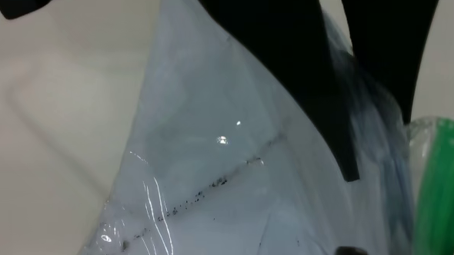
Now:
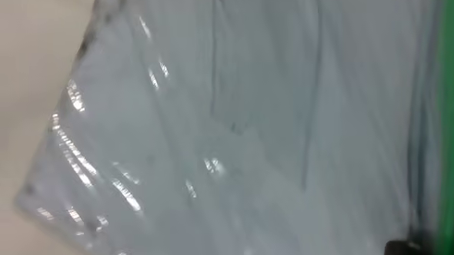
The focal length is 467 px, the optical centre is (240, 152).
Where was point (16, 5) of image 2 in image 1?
[50, 138]
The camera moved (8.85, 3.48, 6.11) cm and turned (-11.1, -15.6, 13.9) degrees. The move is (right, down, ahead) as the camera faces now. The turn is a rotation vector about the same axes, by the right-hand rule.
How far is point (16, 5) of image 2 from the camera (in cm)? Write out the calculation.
Same point in image 1: (50, 138)
Lens distortion: small
With the camera's turn undone = (50, 138) rotated by (11.1, 15.6, -13.9) degrees = (175, 80)
Shift in x = 175 - 16 = 159 px
Pixels from centre = 175 - 240 = -65 px
Depth = (focal length * move right - pixels from centre * move ahead) / shift = (467 * 8.85 - (-65) * 6.11) / 159 = (4132.95 - (-397.15)) / 159 = 4530.1 / 159 = 28.5 cm
